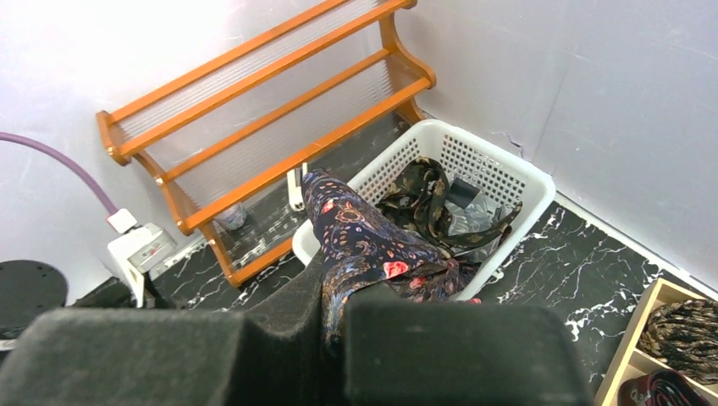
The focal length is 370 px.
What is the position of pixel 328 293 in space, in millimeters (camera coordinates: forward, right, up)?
(93, -8, -22)

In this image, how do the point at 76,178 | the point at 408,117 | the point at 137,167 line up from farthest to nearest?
the point at 408,117 → the point at 137,167 → the point at 76,178

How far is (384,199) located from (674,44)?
425 mm

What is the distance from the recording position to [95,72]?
501 millimetres

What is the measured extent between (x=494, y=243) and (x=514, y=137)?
0.246 meters

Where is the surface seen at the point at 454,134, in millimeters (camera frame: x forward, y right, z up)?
(643, 166, 126)

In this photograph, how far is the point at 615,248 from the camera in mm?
578

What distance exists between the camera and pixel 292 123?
71.1 cm

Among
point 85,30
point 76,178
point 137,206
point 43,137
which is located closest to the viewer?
point 85,30

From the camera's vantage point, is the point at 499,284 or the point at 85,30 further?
the point at 499,284

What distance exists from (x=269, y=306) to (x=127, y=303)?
1.063 feet

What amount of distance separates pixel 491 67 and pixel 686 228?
14.71 inches

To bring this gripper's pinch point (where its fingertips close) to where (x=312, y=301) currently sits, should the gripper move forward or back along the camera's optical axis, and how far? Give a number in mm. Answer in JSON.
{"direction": "back", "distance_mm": 65}

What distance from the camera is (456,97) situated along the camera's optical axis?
0.741m

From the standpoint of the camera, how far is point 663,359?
1.455 feet

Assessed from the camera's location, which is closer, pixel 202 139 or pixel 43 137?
pixel 43 137

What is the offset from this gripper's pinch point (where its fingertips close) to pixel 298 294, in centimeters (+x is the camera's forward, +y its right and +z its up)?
(-5.9, -0.7, -0.4)

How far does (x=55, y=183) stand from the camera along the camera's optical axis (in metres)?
0.552

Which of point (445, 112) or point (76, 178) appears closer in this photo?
point (76, 178)

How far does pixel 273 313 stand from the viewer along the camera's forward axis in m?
0.076

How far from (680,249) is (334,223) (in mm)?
629

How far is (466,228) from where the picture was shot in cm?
61.7

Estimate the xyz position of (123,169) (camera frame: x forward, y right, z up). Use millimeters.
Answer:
(605, -393, 62)

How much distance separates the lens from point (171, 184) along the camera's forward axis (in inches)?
24.04

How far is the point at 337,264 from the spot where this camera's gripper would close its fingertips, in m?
0.038

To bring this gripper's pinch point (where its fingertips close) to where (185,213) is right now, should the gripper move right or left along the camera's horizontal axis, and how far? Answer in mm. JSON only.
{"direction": "left", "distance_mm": 270}

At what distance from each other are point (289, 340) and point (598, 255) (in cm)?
66.1
